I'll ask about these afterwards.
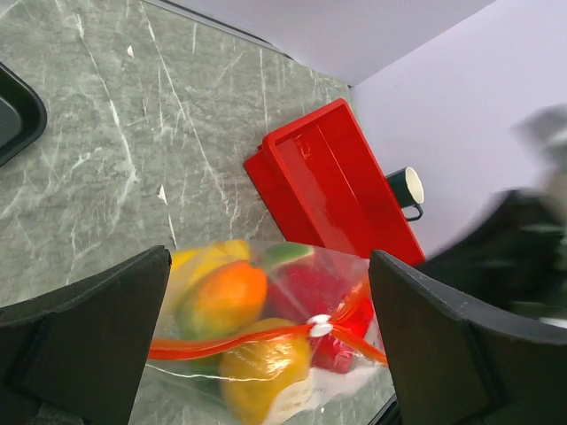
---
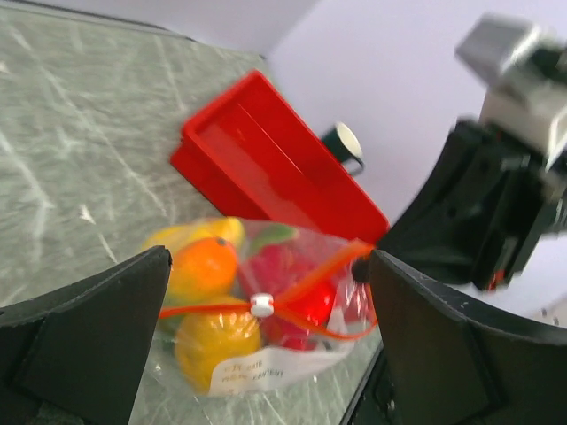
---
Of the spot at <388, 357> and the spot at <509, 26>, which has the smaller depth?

spot at <388, 357>

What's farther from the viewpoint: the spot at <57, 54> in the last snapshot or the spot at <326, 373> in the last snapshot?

spot at <326, 373> in the last snapshot

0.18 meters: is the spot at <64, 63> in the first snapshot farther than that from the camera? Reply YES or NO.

YES

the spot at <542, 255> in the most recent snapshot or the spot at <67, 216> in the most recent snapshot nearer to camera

spot at <67, 216> in the most recent snapshot

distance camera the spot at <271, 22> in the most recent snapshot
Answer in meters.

0.793

